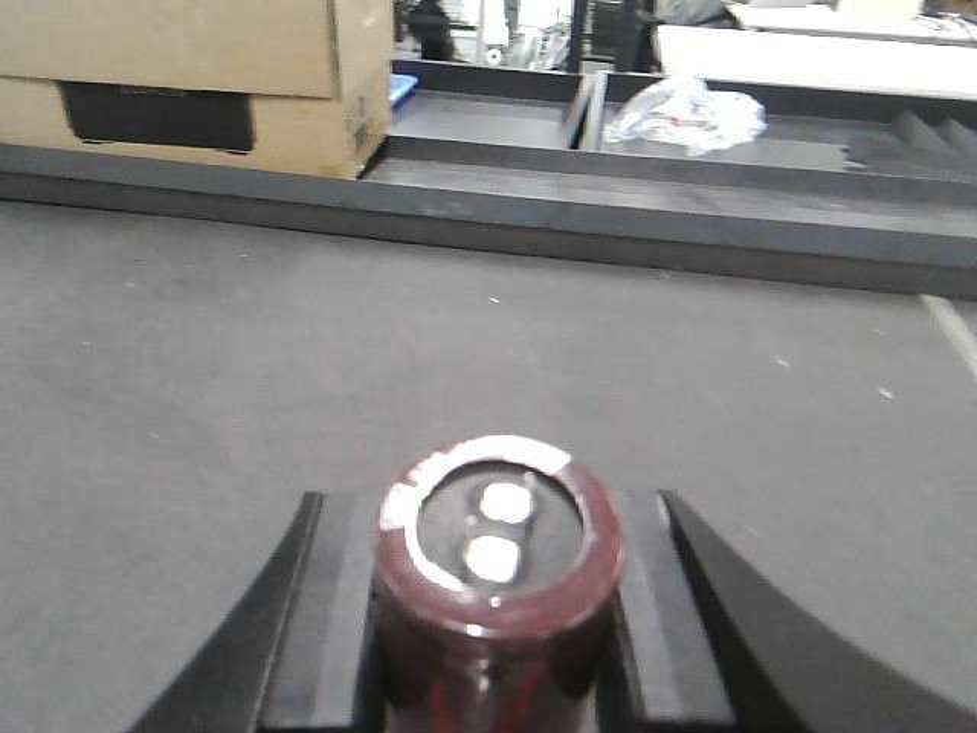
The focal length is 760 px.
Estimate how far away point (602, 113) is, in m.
1.618
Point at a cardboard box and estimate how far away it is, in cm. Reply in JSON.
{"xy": [185, 78], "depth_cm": 89.9}
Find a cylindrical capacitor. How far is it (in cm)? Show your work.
Position in the image: (499, 555)
Endpoints: (377, 584), (617, 584)
Span in pixels = 617 - 377 = 240 px
True span ~ 2.8 cm
Depth = focal length * true span / span in pixels = 760 * 2.8 / 240 = 8.9 cm
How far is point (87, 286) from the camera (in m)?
0.829
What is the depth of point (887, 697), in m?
0.071
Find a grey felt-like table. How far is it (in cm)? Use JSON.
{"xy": [231, 351], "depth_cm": 73.5}
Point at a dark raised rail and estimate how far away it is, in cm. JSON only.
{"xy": [611, 229], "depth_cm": 88.3}
